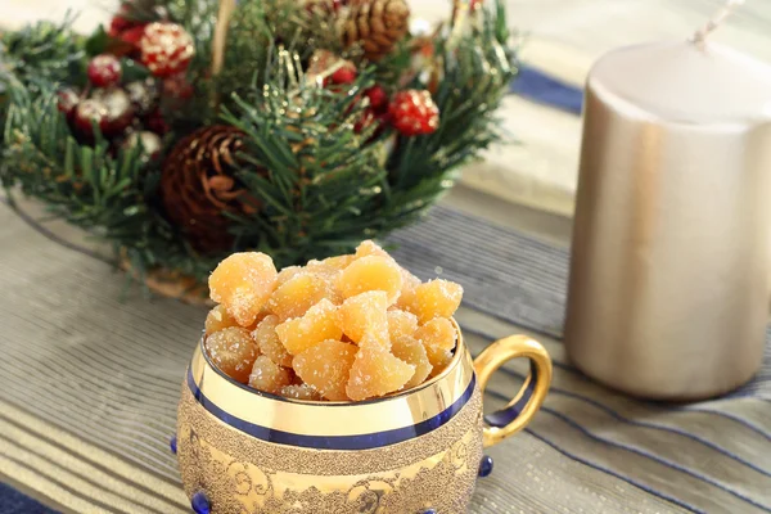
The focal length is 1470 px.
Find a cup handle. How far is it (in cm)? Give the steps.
Pixel: (524, 395)
Edges: (503, 440), (523, 336)
Apparent size = √((523 − 503)² + (440 − 336)²) = 106 px
Physical size ≈ 3.3 cm
Distance = focal length × physical size / apparent size = 1470 × 3.3 / 106 = 45.8 cm
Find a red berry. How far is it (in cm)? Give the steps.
Pixel: (166, 49)
Edges: (150, 23), (180, 71)
Apparent size = √((180 − 150)² + (71 − 23)²) = 57 px
Physical size ≈ 2.1 cm
Distance = focal length × physical size / apparent size = 1470 × 2.1 / 57 = 54.2 cm
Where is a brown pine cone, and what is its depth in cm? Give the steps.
Pixel: (206, 186)
Edges: (203, 252), (207, 127)
Apparent size = √((207 − 203)² + (252 − 127)²) = 125 px
Physical size ≈ 4.5 cm
Distance = focal length × physical size / apparent size = 1470 × 4.5 / 125 = 52.9 cm
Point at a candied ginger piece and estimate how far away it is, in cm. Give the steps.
Pixel: (243, 284)
Edges: (231, 315), (257, 252)
Apparent size = √((257 − 231)² + (315 − 252)²) = 68 px
Physical size ≈ 1.9 cm
Distance = focal length × physical size / apparent size = 1470 × 1.9 / 68 = 41.1 cm
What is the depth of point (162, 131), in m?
0.572
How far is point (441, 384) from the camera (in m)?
0.411
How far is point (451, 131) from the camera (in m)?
0.574
